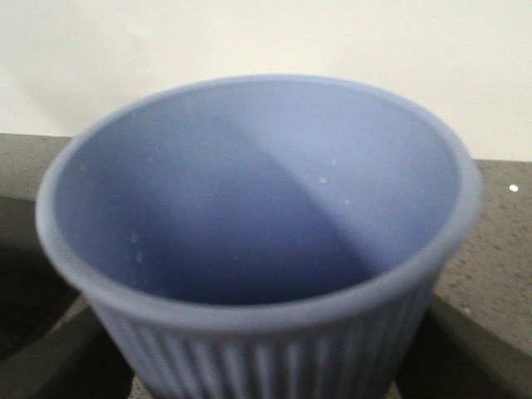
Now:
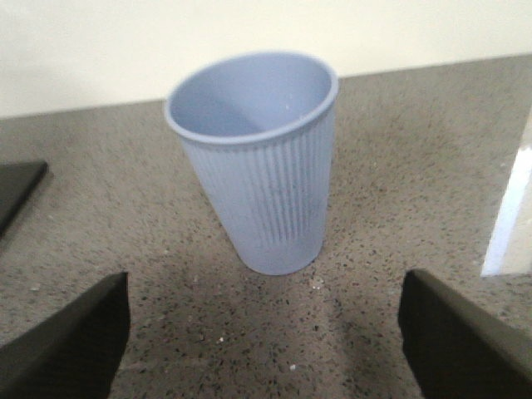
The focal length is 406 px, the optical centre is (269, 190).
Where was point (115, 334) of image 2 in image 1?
on the gripper
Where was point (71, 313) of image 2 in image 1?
on the gripper
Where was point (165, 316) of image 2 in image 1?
out of view
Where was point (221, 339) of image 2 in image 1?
out of view
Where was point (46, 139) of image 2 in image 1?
hidden
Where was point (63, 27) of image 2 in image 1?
[190, 55]
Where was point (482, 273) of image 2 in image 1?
out of view
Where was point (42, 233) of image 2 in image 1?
hidden
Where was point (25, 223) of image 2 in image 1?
hidden
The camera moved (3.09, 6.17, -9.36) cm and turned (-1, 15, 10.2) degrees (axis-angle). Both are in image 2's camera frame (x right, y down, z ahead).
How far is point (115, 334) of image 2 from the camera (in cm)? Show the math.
Match in image 1: it moves with the camera, so can't triangulate
Depth by eye: about 10.2 cm
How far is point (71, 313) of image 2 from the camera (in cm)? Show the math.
Match in image 1: it moves with the camera, so can't triangulate
Depth by eye: about 8.9 cm
